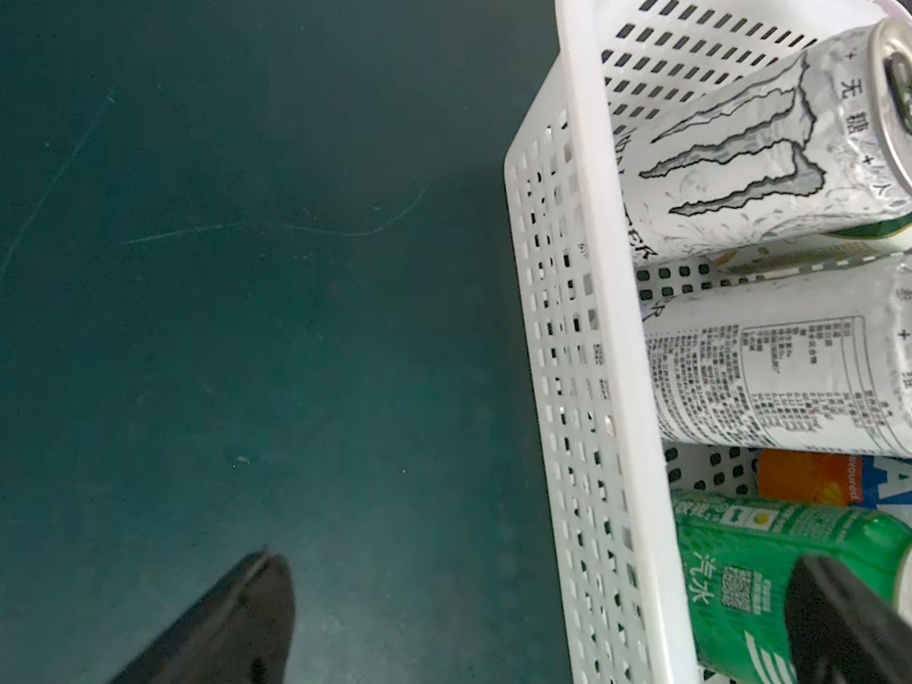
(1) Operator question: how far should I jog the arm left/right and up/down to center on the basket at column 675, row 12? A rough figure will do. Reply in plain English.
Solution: Move 49 mm right and 65 mm up.
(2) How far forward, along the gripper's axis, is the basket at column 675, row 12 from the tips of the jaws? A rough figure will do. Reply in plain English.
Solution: About 169 mm.
